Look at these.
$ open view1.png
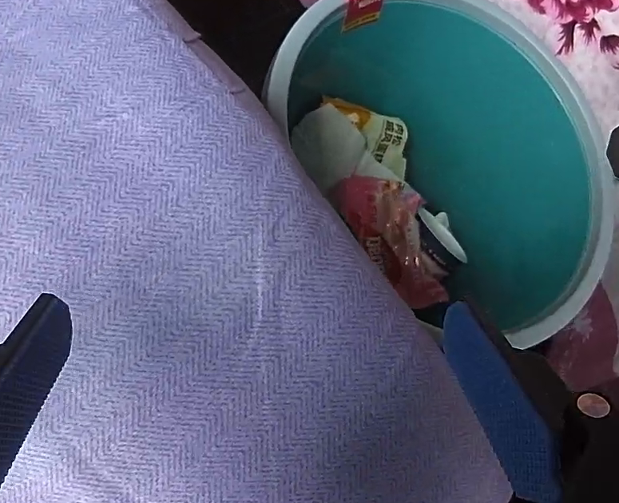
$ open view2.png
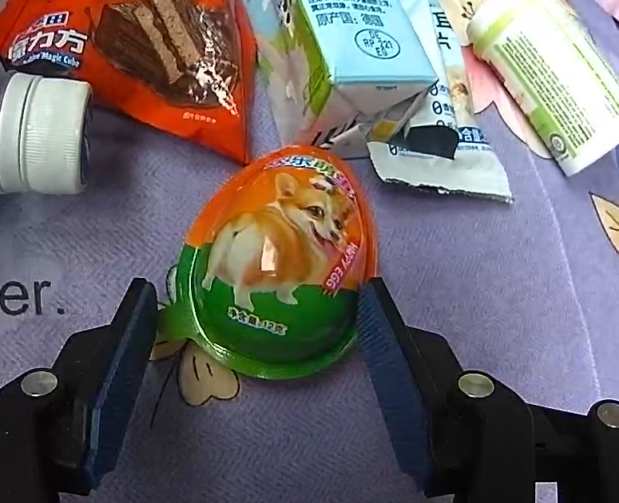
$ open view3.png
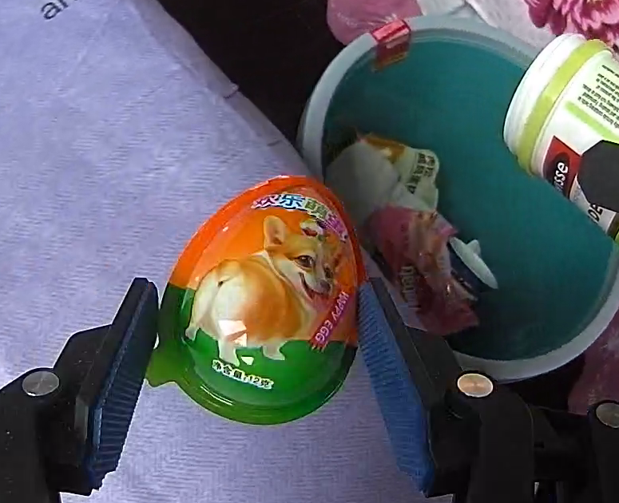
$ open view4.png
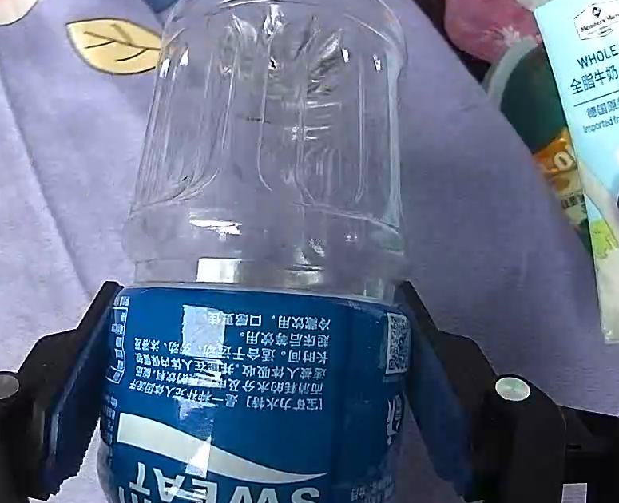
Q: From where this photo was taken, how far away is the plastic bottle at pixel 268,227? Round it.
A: 8 cm.
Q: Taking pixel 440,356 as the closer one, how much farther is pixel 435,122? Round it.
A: 11 cm.
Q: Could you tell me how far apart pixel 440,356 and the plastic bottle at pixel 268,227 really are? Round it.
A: 4 cm.
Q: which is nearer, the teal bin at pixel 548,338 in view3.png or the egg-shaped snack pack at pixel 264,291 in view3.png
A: The egg-shaped snack pack.
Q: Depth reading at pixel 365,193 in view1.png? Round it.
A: 37 cm.
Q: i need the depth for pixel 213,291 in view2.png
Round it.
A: 12 cm.
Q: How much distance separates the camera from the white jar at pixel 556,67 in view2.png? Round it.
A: 19 cm.
